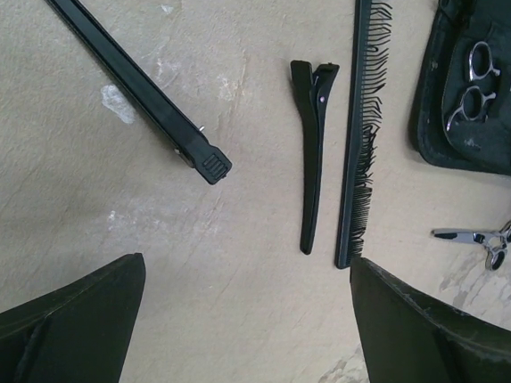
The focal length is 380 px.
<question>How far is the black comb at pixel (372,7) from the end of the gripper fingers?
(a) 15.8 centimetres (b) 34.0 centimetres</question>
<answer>a</answer>
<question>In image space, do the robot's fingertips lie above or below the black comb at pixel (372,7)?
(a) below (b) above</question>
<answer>a</answer>
